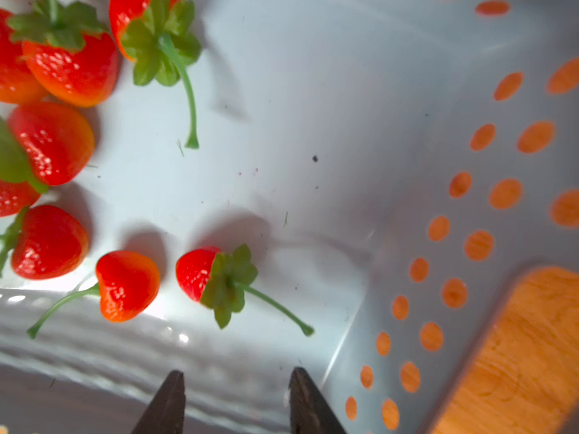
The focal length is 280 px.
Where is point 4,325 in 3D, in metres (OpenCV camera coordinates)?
(-0.131, 0.047, 0.107)

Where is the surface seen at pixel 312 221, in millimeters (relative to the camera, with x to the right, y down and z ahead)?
(8, 2, 118)

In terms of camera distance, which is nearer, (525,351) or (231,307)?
(231,307)

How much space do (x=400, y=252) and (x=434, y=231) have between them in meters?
0.015

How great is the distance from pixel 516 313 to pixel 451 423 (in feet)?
0.197

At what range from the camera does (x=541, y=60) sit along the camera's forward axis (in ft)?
0.300

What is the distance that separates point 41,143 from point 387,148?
12.3 cm

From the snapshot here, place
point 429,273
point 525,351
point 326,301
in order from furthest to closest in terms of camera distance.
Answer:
point 525,351 > point 326,301 > point 429,273

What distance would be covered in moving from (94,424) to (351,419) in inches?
4.52

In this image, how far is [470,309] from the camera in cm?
8.8

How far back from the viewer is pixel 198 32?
3.83 inches

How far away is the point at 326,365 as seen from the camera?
5.33 inches

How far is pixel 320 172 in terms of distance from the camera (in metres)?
0.115

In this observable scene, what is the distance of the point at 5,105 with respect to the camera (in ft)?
0.295

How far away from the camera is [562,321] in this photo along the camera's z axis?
0.492 feet

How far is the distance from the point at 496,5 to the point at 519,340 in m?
0.131

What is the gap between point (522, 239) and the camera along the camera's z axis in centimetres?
8.2

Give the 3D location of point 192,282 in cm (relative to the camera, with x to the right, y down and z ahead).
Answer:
(-3.7, 2.3, 10.1)

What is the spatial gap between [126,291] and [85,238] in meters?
0.028

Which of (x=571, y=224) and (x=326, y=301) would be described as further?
(x=326, y=301)

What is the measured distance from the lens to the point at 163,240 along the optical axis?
0.110 meters

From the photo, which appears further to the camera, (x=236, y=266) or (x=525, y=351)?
(x=525, y=351)

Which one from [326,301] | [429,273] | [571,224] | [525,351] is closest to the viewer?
[571,224]
